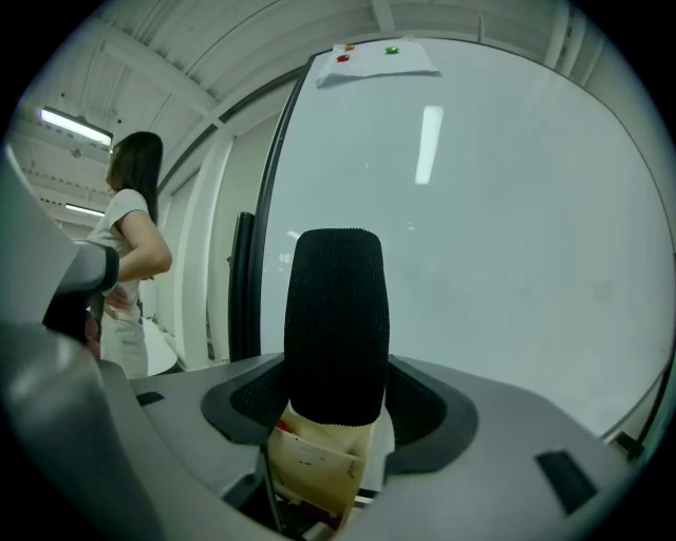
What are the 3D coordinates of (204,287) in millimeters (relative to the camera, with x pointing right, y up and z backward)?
(-1072, -115, -1039)

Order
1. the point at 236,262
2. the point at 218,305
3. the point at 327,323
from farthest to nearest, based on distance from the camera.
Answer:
1. the point at 218,305
2. the point at 236,262
3. the point at 327,323

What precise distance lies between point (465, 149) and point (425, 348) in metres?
0.183

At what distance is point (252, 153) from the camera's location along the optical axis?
3.307 ft

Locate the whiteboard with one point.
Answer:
[507, 265]

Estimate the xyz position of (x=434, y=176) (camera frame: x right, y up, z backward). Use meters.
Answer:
(0.081, 0.082, -0.111)

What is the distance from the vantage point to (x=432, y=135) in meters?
0.113

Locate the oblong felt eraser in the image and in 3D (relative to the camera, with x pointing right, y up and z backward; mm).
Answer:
(336, 322), at (-2, -30, -94)

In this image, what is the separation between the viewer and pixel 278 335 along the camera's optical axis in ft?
0.477

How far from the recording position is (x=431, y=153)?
11.3 centimetres

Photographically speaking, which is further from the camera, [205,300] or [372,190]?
[205,300]

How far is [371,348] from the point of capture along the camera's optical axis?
0.299ft

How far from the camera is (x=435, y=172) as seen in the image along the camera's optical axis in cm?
11.1

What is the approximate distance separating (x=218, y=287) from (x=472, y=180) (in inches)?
52.82

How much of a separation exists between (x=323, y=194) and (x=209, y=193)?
5.095 ft

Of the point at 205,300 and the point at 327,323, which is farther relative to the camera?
the point at 205,300

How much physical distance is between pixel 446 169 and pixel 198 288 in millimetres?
1506

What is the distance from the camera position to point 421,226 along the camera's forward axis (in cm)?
11.2

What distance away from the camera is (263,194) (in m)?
0.166
